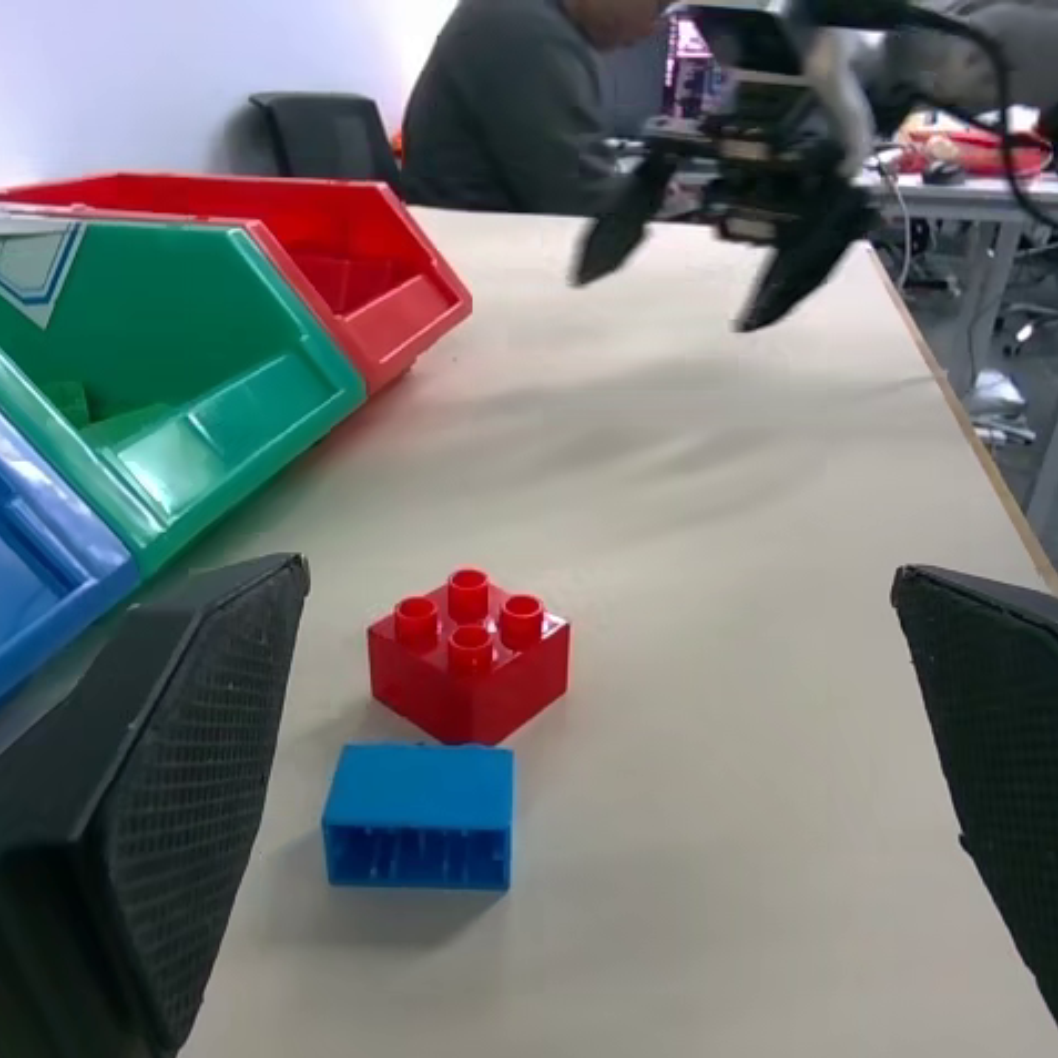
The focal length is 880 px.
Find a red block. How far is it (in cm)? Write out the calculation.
Pixel: (466, 655)
Opposite edges: (398, 712), (540, 603)
Span in pixels = sqrt((540 - 398)^2 + (712 - 603)^2) = 179 px
Actual span ≈ 4.0 cm
Distance = focal length * actual span / span in pixels = 880 * 4.0 / 179 = 19.7 cm
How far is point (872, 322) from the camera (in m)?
0.498
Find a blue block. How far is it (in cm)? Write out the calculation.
Pixel: (418, 815)
Opposite edges: (324, 813), (511, 819)
Span in pixels = sqrt((511 - 324)^2 + (819 - 813)^2) = 187 px
Actual span ≈ 3.1 cm
Distance = focal length * actual span / span in pixels = 880 * 3.1 / 187 = 14.6 cm
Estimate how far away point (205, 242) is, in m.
0.285
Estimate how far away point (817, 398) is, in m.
0.380
